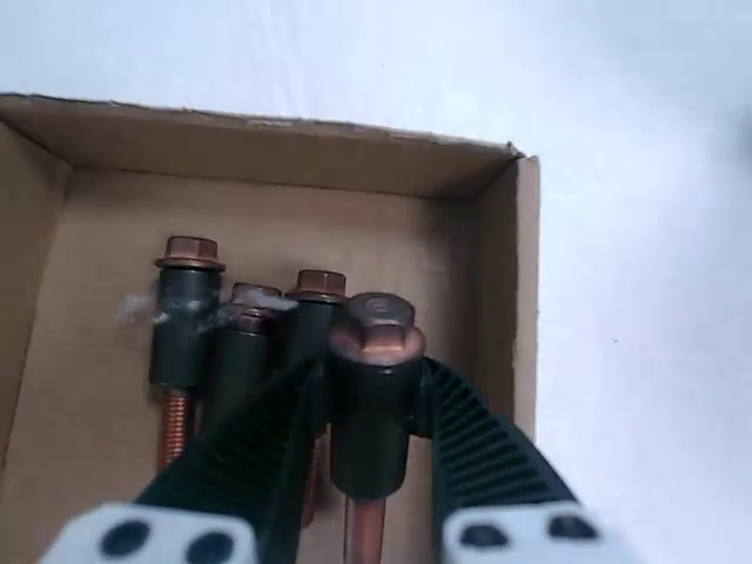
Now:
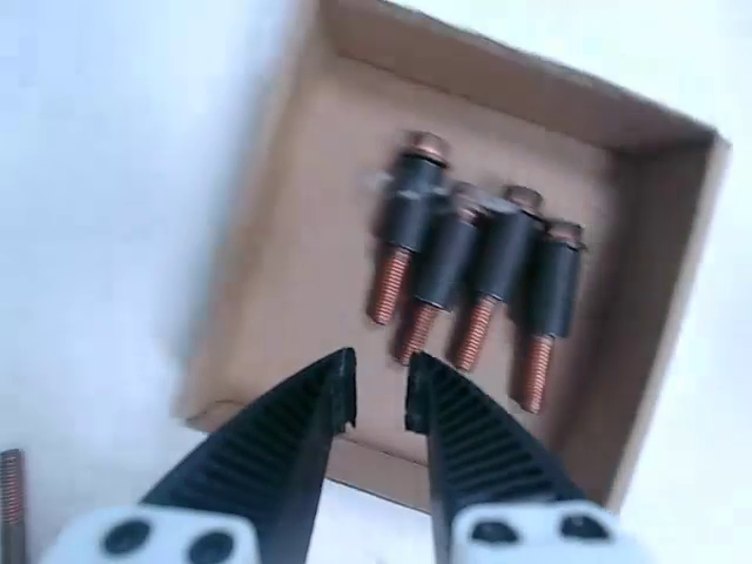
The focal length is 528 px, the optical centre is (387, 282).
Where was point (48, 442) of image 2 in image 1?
out of view
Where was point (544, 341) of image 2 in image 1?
hidden
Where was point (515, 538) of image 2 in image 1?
on the gripper
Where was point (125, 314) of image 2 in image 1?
out of view
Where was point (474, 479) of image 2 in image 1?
on the gripper
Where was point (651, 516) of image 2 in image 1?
out of view
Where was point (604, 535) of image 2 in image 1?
on the gripper
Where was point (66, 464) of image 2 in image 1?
out of view
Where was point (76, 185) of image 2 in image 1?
out of view
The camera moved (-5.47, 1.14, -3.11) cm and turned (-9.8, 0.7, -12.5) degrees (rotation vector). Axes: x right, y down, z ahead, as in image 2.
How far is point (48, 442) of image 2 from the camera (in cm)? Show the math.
Match in image 1: out of view, so can't triangulate
Estimated depth ≈ 20.9 cm
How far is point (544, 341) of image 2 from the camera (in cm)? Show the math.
Match in image 1: hidden, so can't triangulate
Estimated depth ≈ 21.1 cm
